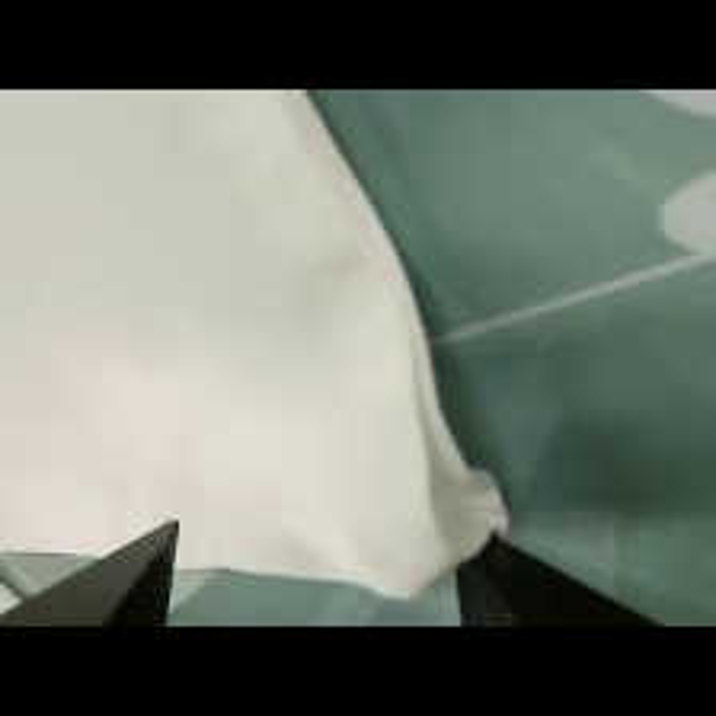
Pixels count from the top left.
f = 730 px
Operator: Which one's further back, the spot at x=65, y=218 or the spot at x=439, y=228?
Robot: the spot at x=65, y=218
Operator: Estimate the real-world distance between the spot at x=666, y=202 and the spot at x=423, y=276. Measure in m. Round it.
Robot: 0.05 m
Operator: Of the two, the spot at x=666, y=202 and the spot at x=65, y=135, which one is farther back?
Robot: the spot at x=65, y=135
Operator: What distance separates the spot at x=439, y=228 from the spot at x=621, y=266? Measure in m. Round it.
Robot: 0.03 m
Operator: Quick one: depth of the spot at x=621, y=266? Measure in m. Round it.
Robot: 0.12 m
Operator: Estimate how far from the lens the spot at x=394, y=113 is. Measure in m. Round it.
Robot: 0.13 m
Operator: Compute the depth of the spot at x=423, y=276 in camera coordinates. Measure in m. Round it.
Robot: 0.15 m
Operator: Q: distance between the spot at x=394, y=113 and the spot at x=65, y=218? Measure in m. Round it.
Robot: 0.10 m
